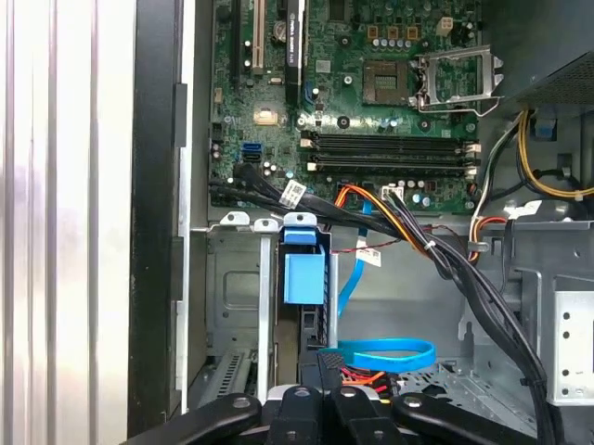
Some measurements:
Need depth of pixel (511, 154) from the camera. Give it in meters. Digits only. 0.348
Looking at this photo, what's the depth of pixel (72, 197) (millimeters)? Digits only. 349
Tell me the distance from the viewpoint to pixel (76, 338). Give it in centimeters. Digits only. 34.8
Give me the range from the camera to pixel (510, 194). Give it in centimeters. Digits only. 34.7
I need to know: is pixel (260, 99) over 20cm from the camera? Yes.
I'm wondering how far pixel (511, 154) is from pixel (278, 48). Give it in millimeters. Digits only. 240
